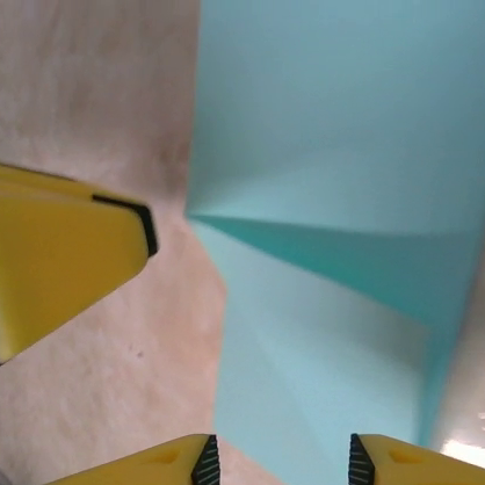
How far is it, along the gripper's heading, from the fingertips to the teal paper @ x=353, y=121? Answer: Something like 3.1 inches.
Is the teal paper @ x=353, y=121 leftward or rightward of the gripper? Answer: Right!
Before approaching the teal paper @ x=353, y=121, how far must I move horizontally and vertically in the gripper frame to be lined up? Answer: It's 0.9 inches right and 2.2 inches up in the gripper's frame.
